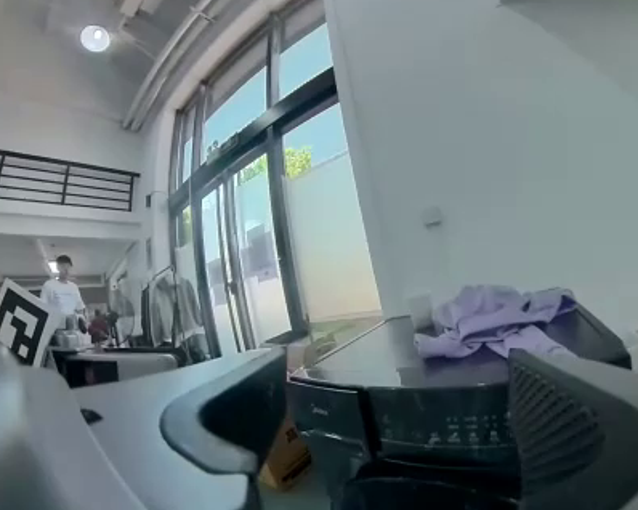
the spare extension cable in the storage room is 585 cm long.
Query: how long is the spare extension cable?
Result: the spare extension cable is 585 cm long.
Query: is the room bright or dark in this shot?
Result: bright, with daylight coming in
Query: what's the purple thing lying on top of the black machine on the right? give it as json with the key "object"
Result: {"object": "crumpled purple cloth"}
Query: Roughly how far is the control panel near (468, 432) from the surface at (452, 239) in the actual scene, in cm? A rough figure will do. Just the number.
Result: 95
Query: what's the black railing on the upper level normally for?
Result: keeping people from falling off
